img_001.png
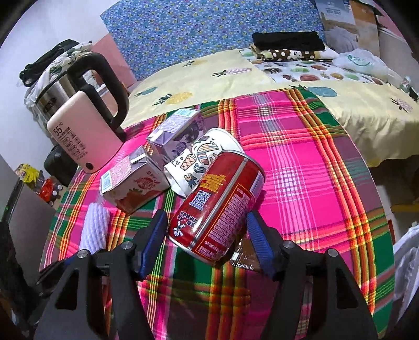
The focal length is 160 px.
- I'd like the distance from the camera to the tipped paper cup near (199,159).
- roughly 16.4 centimetres
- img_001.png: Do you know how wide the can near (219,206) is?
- roughly 4.4 centimetres
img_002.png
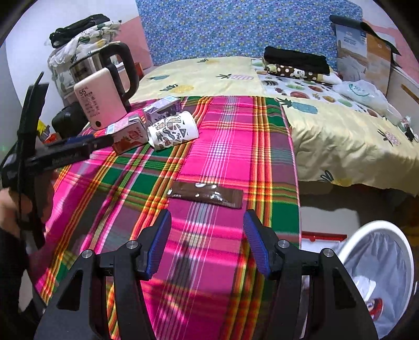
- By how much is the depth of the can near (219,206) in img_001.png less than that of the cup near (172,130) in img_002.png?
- 15.4 centimetres
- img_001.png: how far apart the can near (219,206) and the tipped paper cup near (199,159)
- roughly 6.9 centimetres
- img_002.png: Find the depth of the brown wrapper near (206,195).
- roughly 19.1 centimetres
